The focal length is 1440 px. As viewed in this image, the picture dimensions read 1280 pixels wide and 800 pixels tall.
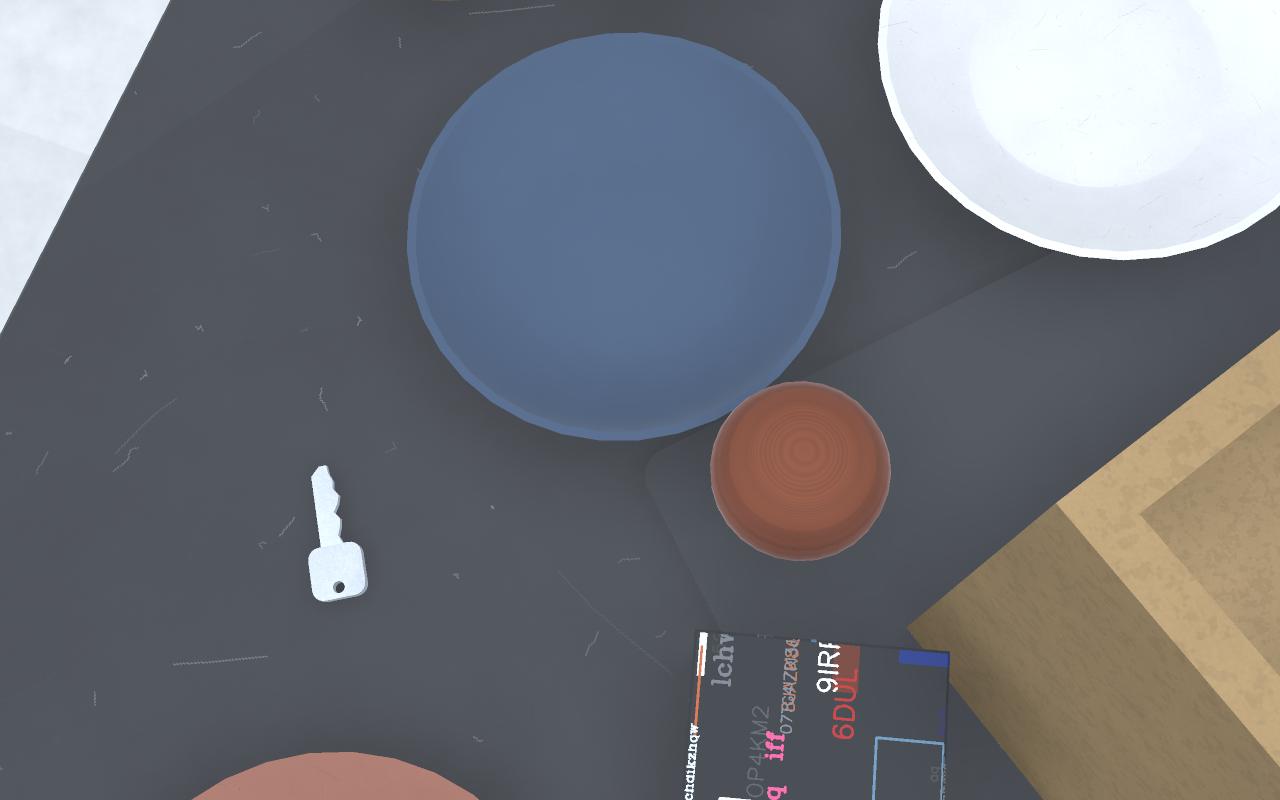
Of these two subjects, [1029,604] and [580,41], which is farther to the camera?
[580,41]

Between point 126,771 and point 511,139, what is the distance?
0.820 ft

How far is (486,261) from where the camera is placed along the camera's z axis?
1.648ft

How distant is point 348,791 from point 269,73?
0.862 feet

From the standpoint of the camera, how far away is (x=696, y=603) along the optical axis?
47.6 cm

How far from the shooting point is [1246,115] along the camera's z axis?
497mm

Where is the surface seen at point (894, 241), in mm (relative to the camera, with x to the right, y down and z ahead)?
(89, -56, 504)

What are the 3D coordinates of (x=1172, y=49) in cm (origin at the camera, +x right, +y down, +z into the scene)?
(18.9, -12.4, 51.0)

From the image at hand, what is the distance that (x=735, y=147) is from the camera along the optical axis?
1.657ft

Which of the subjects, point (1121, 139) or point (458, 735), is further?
point (1121, 139)

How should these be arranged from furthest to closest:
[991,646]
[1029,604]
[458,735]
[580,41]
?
[580,41] > [458,735] > [991,646] > [1029,604]

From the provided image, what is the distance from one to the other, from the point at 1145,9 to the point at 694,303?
7.67 inches

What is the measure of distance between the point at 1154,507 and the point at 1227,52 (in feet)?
0.55

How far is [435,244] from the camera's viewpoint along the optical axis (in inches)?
19.34

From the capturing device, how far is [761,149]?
1.641 feet

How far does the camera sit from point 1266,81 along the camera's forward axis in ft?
1.63

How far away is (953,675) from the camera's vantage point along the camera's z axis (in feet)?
1.48
